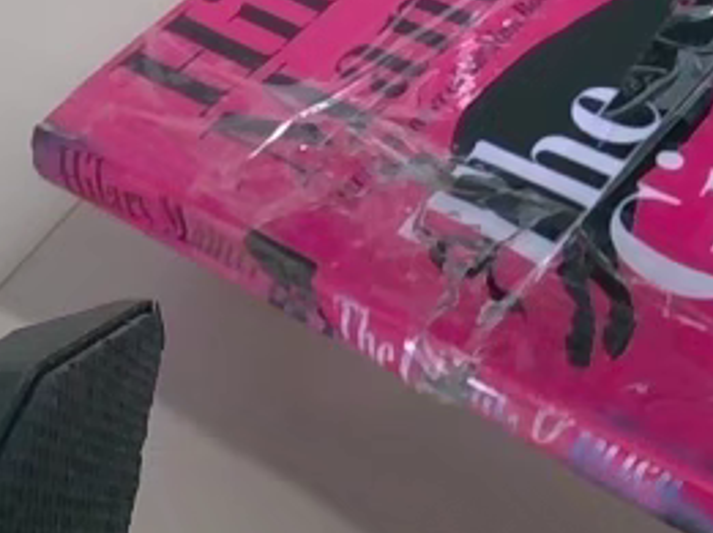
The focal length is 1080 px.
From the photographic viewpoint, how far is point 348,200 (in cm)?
24.1

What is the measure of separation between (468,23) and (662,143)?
63 mm

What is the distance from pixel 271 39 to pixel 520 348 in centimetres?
11.3

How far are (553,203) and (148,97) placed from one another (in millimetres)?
103

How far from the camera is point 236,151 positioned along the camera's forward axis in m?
0.253

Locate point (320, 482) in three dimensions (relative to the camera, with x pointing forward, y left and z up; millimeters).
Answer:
(277, 9, -56)

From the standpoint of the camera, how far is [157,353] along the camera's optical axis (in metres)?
0.104

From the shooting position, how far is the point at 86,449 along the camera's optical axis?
0.275 feet

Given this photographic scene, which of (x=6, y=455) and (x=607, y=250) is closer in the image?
(x=6, y=455)

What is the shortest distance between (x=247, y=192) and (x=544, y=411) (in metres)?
0.085

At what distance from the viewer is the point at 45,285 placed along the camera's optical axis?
0.327 metres

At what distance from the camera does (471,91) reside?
260 mm

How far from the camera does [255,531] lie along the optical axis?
0.881ft

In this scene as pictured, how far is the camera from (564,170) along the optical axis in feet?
0.792

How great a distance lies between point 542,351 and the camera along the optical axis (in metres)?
0.212

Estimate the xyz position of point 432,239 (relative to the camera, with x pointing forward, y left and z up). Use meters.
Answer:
(0.232, -0.017, 0.006)

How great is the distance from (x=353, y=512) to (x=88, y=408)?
193mm

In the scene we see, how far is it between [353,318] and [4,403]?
0.499 feet

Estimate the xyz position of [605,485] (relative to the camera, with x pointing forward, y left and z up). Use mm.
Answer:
(206, -48, -43)
